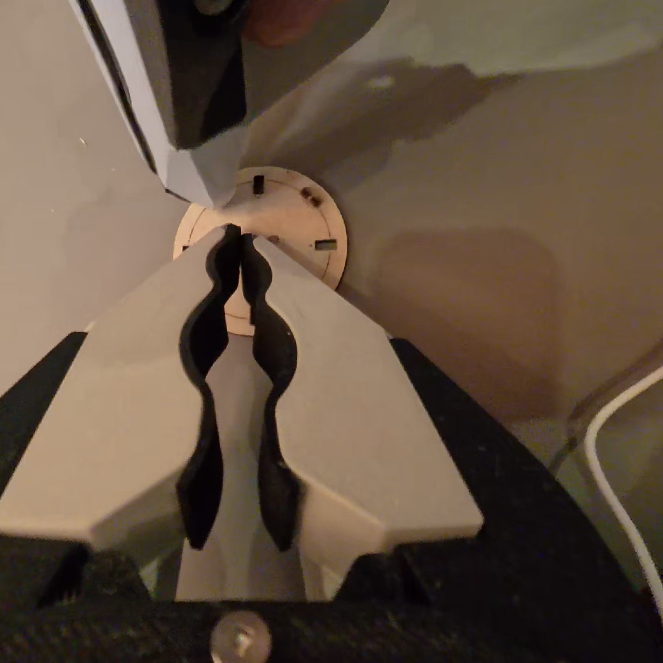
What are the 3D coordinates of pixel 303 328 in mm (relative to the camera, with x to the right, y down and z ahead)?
(-7, -1, 100)

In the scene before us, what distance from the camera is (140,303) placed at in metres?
0.100

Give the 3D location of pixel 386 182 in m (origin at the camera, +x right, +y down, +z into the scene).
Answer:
(0.014, -0.046, 0.154)

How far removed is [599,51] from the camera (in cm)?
15.7

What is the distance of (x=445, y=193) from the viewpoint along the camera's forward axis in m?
0.153

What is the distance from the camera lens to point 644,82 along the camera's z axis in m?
0.155

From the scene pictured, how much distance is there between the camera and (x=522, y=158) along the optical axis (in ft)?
0.504

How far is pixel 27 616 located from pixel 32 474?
20mm

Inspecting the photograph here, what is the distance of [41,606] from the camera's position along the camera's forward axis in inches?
2.14

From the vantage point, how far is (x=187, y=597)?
139 millimetres

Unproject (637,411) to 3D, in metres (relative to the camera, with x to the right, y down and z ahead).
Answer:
(0.073, 0.018, 0.142)

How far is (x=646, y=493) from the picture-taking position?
139 mm

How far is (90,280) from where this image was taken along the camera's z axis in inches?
6.06

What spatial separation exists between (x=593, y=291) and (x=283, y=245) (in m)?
0.083
